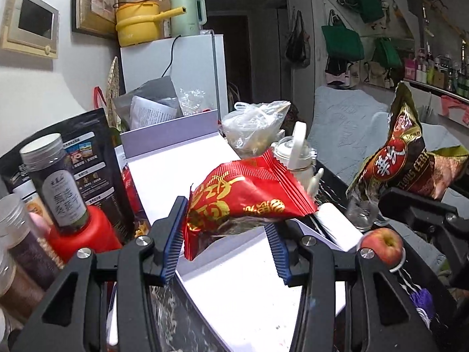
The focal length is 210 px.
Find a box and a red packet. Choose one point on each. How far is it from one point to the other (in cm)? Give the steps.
Box: pixel (234, 290), depth ≈ 26.7 cm
Red packet: pixel (244, 200), depth ≈ 8.5 cm
Offset across the image ≈ 20.1 cm
Depth offset = 26.7 - 8.5 = 18.2 cm
Straight-line distance = sqrt(offset across the image^2 + depth offset^2) = sqrt(20.1^2 + 18.2^2) = 27.1 cm
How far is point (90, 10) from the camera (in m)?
0.488
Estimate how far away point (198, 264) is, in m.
0.303
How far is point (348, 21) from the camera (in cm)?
154.7
